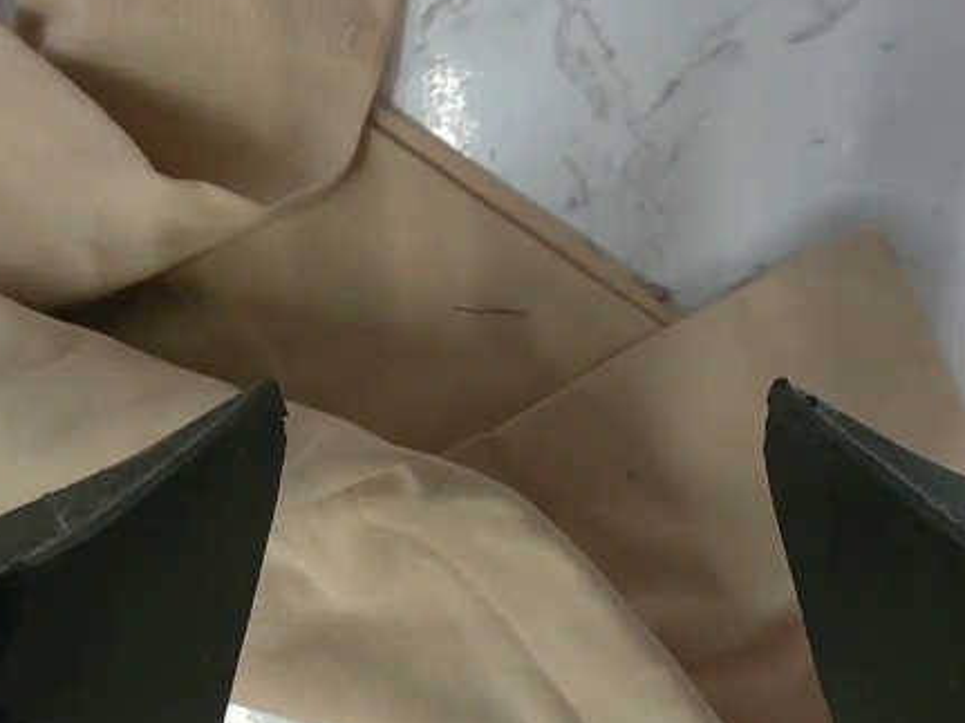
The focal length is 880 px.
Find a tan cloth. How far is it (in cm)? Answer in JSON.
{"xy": [549, 609], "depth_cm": 16.8}
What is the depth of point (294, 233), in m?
0.207
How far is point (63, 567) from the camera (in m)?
0.080
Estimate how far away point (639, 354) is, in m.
0.194
